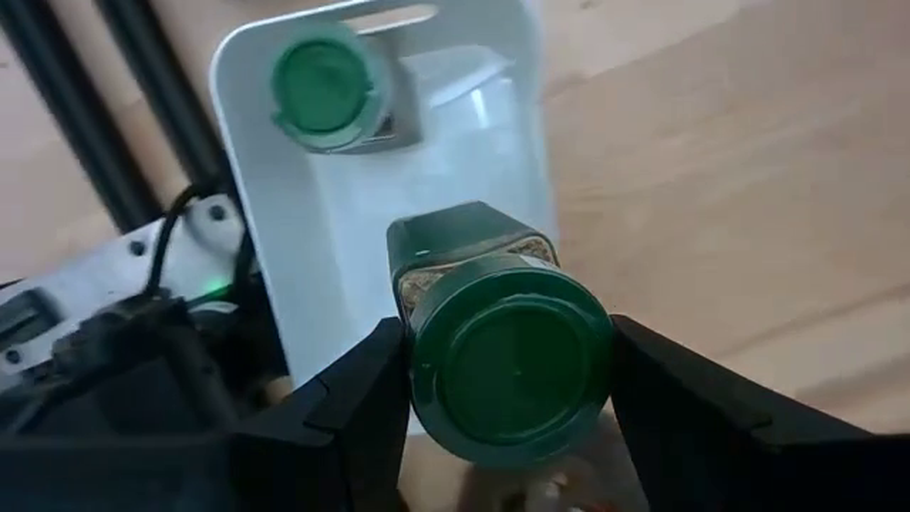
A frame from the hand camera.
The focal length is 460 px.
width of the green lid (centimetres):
3.9
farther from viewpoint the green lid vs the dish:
dish
